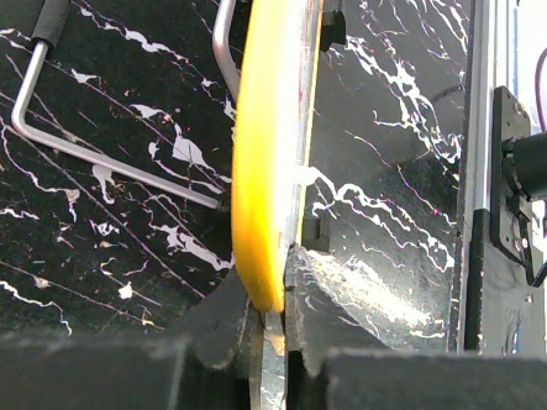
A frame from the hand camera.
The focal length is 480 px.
Prompt: Checking: how far is pixel x=83, y=140 from my camera right now? I need it in cm. No need to be exact.
Response: around 22 cm

Prompt: Please tell me whether pixel x=161, y=37 or pixel x=105, y=257 is farther from the camera.
Response: pixel x=161, y=37

Prompt: How far is pixel x=515, y=325 to pixel x=83, y=140? I need it in cm. No need to be exact.
Response: around 40 cm

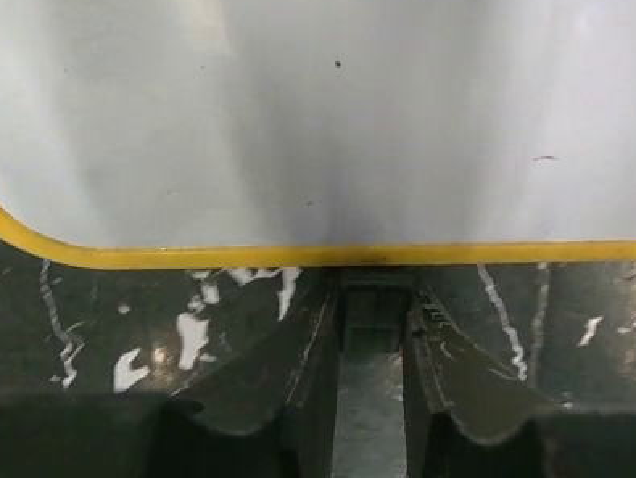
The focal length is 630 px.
Prompt: Checking: how far is pixel x=593, y=8 from my camera right now? I need it in cm. No need to be exact.
Response: around 10 cm

Prompt: Please tell me whether pixel x=445, y=181 or pixel x=470, y=47 is farther from the camera.
Response: pixel x=445, y=181

Prompt: How far is pixel x=129, y=369 to pixel x=470, y=47? I need it in cm. No need to be exact.
Response: around 11 cm

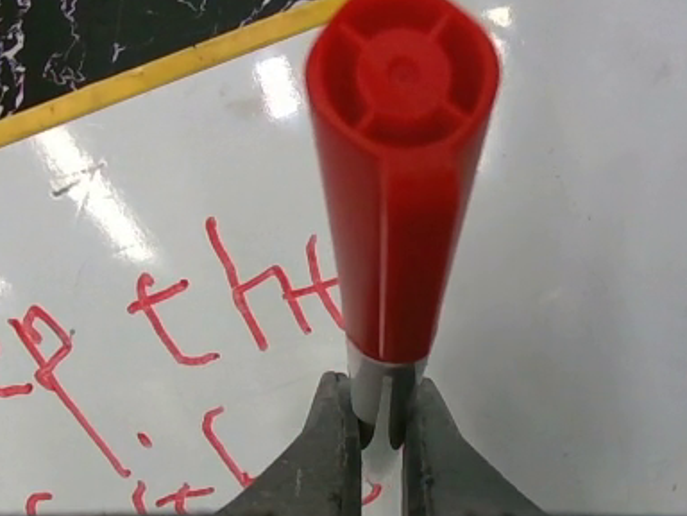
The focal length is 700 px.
Prompt: Checking: how far is pixel x=659, y=429 from my camera right now? I need it in cm. No need to be exact.
Response: around 20 cm

Prompt: Please tell me whether pixel x=392, y=285 or pixel x=618, y=348 is farther from the camera.
Response: pixel x=618, y=348

Prompt: How far is pixel x=392, y=285 to pixel x=229, y=215? I need it in cm. No need to be exact.
Response: around 12 cm

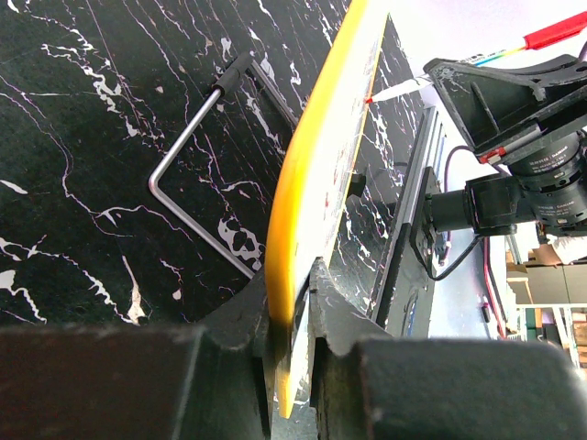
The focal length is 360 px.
Prompt: Checking: how far is pixel x=60, y=231 from my camera right now? I need it in cm. No need to be exact.
Response: around 16 cm

Prompt: Please tell me whether pixel x=42, y=218 or pixel x=547, y=346 is farther from the camera.
Response: pixel x=42, y=218

Prompt: How far is pixel x=388, y=277 to pixel x=42, y=218? I need it in cm. No need to be exact.
Response: around 38 cm

